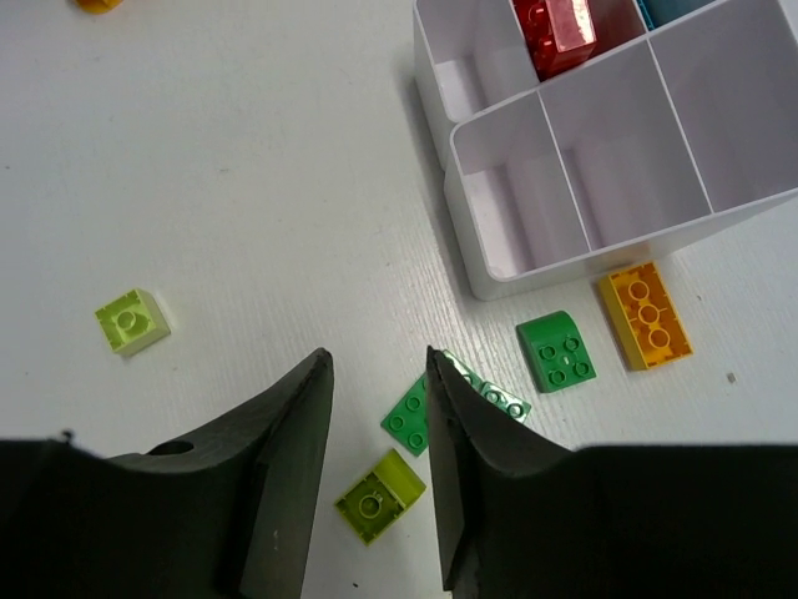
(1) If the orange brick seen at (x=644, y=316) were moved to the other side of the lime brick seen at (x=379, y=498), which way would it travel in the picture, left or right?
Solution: left
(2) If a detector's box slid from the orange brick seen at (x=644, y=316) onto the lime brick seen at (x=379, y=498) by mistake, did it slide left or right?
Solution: left
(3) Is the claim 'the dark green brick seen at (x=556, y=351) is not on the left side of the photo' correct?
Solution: yes
